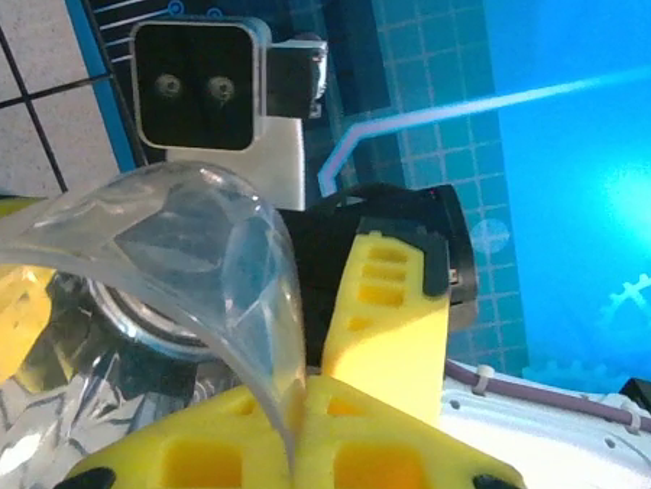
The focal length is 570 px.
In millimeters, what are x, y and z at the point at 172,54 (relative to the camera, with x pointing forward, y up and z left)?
(176, 62, 49)

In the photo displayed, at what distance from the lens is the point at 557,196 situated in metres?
0.648

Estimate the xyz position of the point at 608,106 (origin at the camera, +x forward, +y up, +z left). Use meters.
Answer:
(0.609, 0.147, -0.300)

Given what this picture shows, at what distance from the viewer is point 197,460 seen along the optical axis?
2.85 inches

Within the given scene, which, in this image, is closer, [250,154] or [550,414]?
[250,154]

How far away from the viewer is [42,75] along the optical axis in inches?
18.08

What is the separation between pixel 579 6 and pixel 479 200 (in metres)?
0.224

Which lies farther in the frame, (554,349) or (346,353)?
(554,349)

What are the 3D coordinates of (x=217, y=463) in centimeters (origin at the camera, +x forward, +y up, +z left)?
(7.3, -2.8, 1.4)

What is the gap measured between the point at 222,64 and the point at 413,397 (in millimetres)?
116

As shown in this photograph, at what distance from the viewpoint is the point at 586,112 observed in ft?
2.010

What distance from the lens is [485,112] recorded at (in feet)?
2.022

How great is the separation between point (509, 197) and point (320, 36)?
0.278 metres

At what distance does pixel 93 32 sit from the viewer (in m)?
0.572

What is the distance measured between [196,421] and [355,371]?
4.5 centimetres

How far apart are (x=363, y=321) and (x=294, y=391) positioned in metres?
0.042

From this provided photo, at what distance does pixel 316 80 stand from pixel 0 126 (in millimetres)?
314

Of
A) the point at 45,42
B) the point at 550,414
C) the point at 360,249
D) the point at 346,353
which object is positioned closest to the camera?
the point at 346,353

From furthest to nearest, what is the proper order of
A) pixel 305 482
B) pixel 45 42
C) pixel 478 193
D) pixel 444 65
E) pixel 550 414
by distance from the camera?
pixel 478 193, pixel 444 65, pixel 45 42, pixel 550 414, pixel 305 482

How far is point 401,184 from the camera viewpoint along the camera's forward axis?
0.650 meters

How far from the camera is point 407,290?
13.4 cm

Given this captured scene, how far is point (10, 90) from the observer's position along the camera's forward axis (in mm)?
409

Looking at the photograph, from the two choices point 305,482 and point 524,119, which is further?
point 524,119
